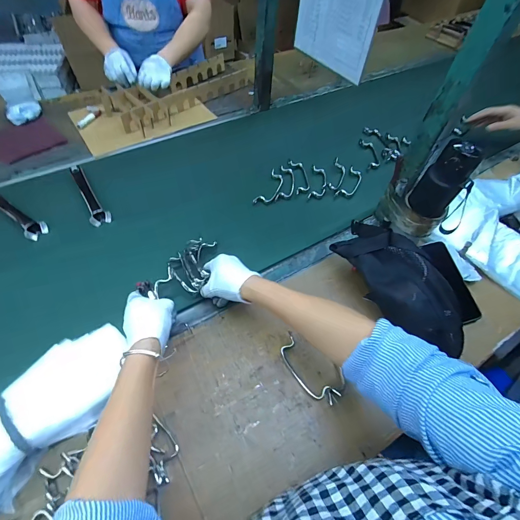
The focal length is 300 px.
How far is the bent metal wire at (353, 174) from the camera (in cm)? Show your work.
Opposite edges: (352, 166), (334, 196)
Real span ≈ 8.8 cm
Span in the image = √((352 - 334)² + (196 - 166)²) = 35 px
Distance from the camera = focal length × real span / span in the image = 300 × 8.8 / 35 = 75.4 cm
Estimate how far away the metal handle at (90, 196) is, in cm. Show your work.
Opposite edges: (76, 165), (100, 226)
Real span ≈ 15.0 cm
Span in the image = √((100 - 76)² + (226 - 165)²) = 66 px
Distance from the camera = focal length × real span / span in the image = 300 × 15.0 / 66 = 68.2 cm
